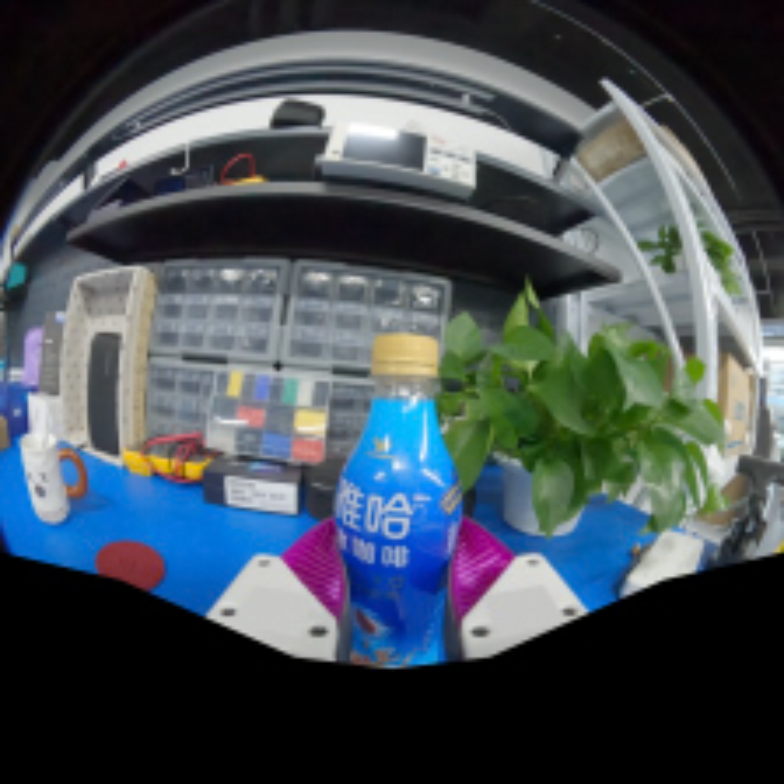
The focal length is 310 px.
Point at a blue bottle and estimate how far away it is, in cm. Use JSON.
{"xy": [400, 526], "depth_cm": 9.5}
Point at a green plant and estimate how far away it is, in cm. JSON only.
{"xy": [579, 404], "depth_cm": 22.7}
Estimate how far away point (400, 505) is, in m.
0.096
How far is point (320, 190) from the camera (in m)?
0.342
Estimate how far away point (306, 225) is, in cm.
44.7
